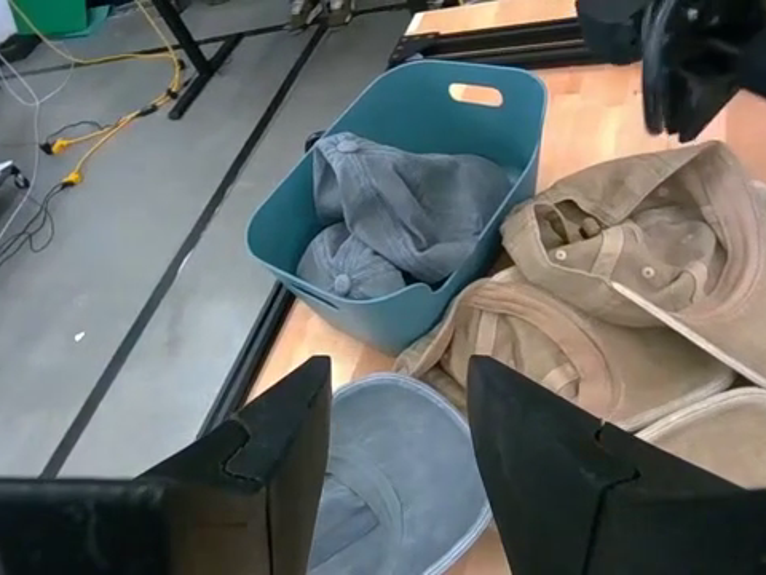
With the least rotation, the arm should get the tan hat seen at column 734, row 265 off the edge of the image. Should the camera yaw right or left?
=> left
Would the tan hat be on the right or left hand side of a person looking over the camera's shoulder?
=> right
